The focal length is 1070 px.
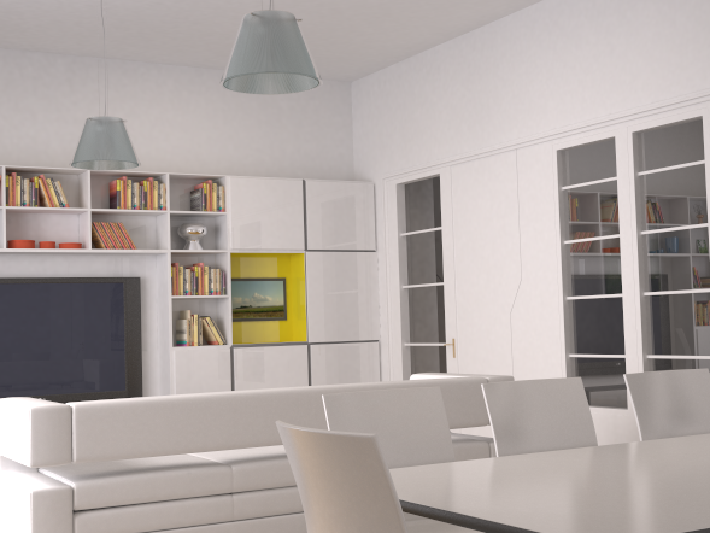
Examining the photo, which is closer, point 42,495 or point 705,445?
point 705,445

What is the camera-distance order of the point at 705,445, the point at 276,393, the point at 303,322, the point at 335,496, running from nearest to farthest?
the point at 335,496, the point at 705,445, the point at 276,393, the point at 303,322

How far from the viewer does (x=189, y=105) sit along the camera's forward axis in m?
9.51

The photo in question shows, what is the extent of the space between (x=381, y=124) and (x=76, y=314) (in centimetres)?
325

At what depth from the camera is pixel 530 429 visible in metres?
3.96

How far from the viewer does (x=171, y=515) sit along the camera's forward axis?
4845 millimetres

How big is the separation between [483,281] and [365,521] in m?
6.26

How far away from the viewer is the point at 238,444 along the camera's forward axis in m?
5.02

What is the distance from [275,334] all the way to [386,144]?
2.01 metres

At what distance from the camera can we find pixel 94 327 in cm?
879

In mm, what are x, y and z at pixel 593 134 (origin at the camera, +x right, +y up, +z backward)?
(1657, 916, -7418)

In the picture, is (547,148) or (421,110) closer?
(547,148)

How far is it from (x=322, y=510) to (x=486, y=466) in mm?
835

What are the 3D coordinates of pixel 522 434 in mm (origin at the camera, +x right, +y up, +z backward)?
(616, -618, -3935)

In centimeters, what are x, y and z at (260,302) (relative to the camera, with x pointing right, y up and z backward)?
(-85, -32, -963)

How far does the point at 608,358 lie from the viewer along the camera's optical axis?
24.1ft

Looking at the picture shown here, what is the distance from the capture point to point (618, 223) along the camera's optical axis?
727 centimetres

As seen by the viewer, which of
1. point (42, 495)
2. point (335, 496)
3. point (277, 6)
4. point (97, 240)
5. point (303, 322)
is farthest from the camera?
point (303, 322)

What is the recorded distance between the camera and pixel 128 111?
9223 millimetres

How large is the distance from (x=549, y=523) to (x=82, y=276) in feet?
23.3

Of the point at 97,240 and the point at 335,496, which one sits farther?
the point at 97,240

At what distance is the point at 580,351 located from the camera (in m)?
7.60

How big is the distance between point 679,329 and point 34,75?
551 cm
